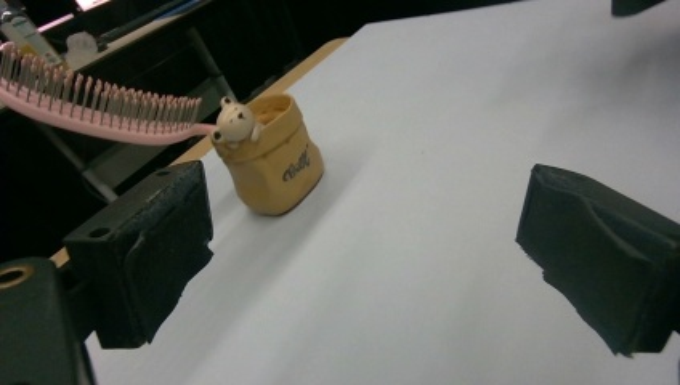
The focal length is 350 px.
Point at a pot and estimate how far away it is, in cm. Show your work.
Location: (276, 164)
Opposite edges: (227, 168), (305, 130)
Size in pixels = √((305 − 227)² + (168 − 130)²) = 87 px
True size ≈ 7.1 cm
Depth = focal length × true size ÷ size in pixels = 350 × 7.1 ÷ 87 = 28.6 cm
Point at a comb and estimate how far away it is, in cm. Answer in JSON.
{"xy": [95, 108], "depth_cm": 20.9}
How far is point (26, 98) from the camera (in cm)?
18.6
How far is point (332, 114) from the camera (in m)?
0.417
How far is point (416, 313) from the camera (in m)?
0.197
